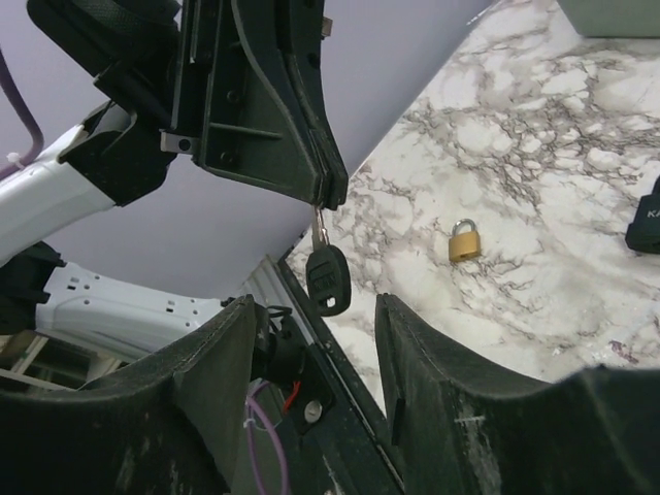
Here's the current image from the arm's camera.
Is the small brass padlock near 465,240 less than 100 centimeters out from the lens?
Yes

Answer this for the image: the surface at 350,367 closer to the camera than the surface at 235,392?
No

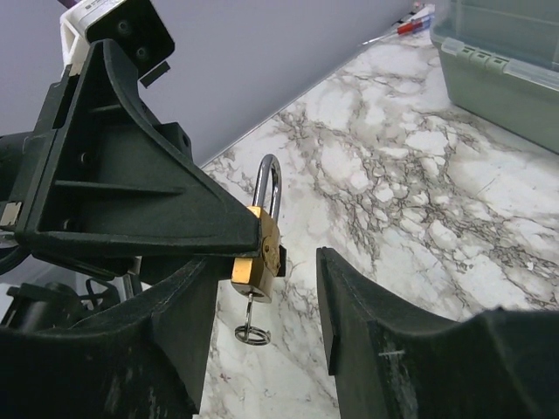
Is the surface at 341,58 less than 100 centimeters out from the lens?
Yes

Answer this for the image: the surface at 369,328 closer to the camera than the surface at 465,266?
Yes

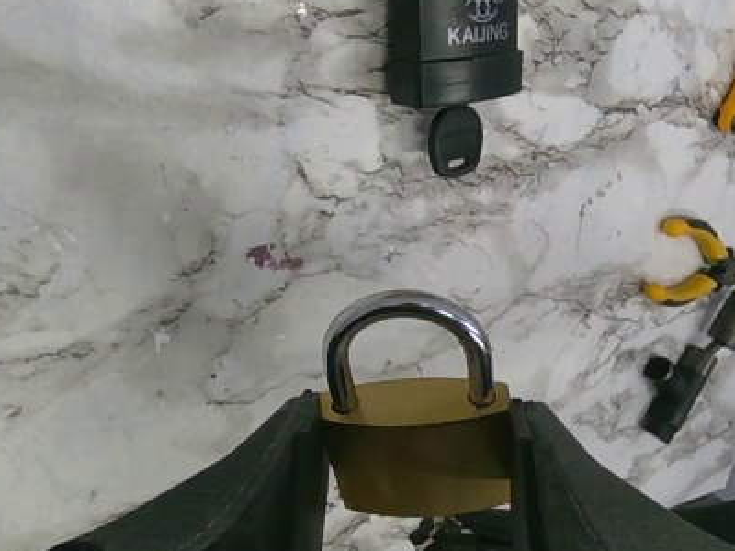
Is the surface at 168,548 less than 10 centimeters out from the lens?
Yes

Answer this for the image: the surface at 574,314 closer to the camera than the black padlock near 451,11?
No

